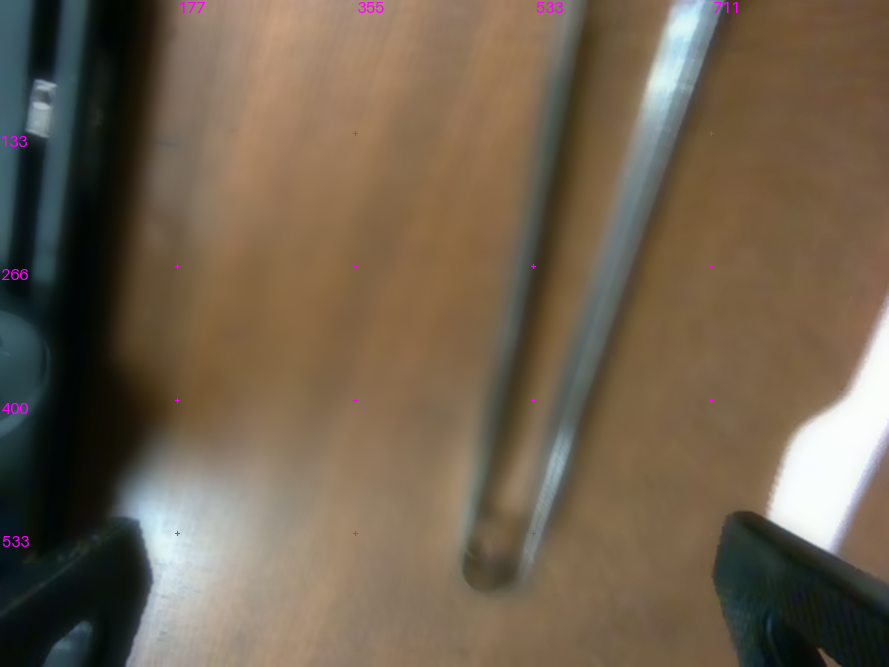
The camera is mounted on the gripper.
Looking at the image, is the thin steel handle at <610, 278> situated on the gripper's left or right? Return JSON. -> {"answer": "right"}
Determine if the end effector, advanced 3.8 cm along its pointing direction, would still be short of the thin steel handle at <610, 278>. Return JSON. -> {"answer": true}
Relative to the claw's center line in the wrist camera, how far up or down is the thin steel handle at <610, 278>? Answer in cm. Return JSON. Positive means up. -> {"up_cm": 1}
